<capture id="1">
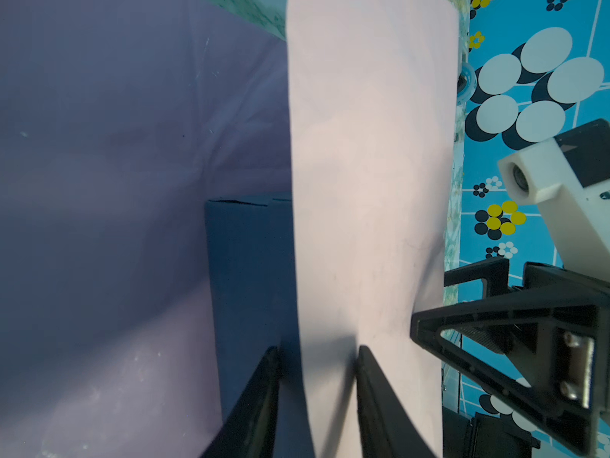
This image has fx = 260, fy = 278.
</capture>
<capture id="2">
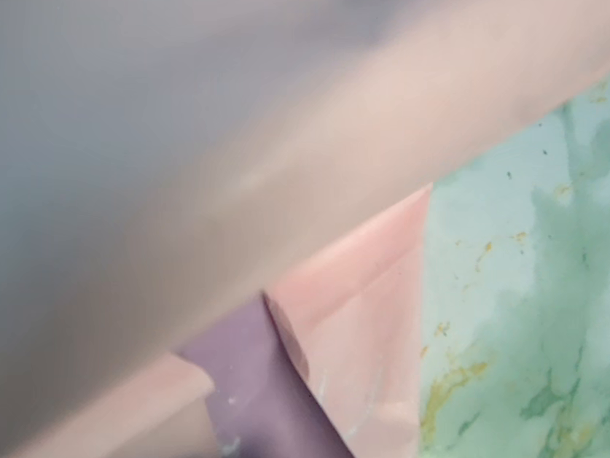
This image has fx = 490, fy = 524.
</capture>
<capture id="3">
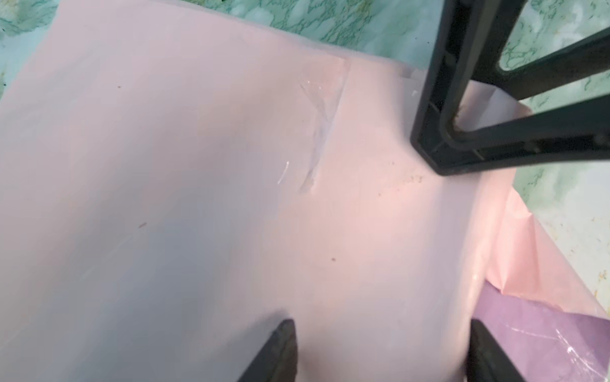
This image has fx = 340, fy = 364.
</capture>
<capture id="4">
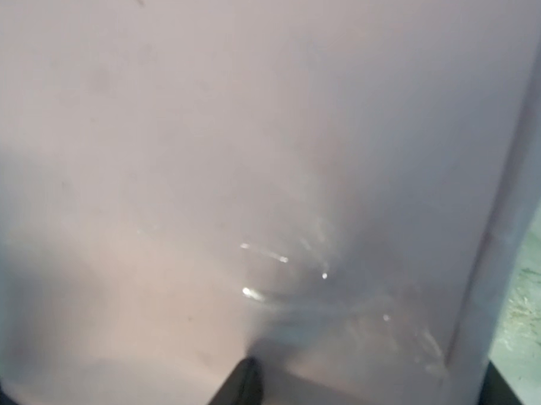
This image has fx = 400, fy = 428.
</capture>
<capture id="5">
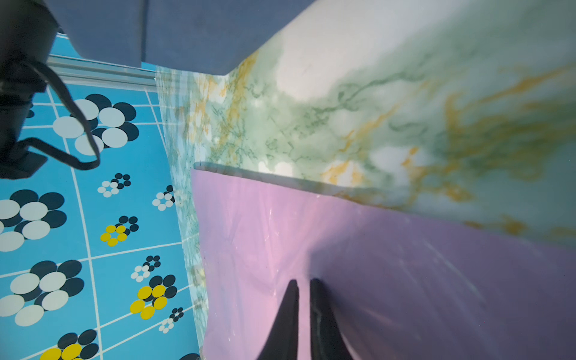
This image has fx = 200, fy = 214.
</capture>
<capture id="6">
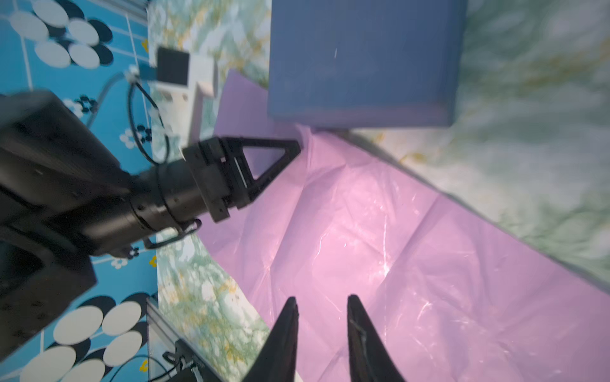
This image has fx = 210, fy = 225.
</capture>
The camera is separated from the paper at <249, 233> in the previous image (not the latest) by 0.15 m.
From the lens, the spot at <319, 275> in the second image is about 0.12 m away.
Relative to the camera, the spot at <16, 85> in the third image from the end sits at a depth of 0.11 m.
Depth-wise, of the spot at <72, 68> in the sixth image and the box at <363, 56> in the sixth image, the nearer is the box at <363, 56> in the sixth image.
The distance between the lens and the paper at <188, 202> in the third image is 0.12 m.
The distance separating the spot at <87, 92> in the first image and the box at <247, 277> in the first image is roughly 0.08 m.
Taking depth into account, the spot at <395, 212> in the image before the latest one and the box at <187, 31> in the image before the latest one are 0.11 m apart.
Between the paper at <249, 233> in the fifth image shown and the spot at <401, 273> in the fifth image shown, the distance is 0.11 m.
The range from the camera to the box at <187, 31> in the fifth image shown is 0.09 m.
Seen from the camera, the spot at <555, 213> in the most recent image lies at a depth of 0.14 m.
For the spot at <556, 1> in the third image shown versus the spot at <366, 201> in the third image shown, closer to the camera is the spot at <366, 201> in the third image shown.
